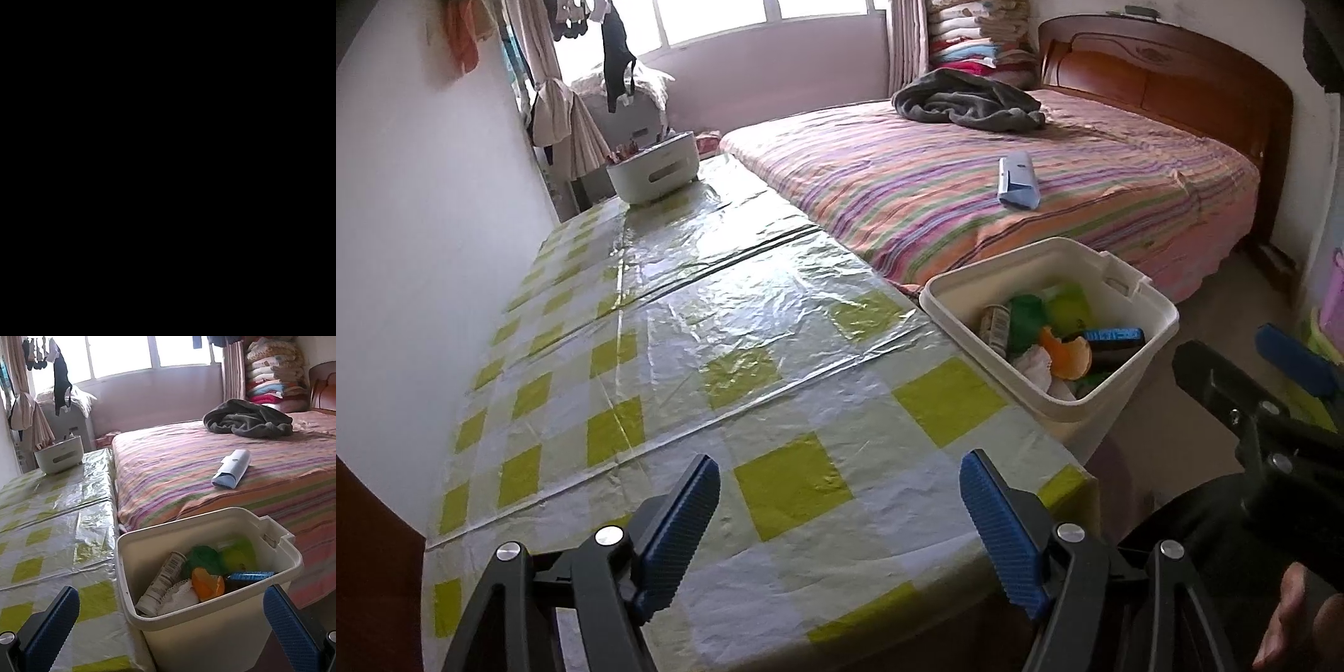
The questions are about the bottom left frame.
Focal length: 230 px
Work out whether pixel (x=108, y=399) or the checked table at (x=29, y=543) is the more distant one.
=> pixel (x=108, y=399)
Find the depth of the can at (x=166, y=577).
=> 0.32 meters
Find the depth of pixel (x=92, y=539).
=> 0.37 meters
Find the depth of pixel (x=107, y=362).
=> 2.39 meters
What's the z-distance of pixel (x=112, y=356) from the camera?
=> 2.37 meters
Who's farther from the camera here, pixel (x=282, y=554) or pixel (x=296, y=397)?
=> pixel (x=296, y=397)
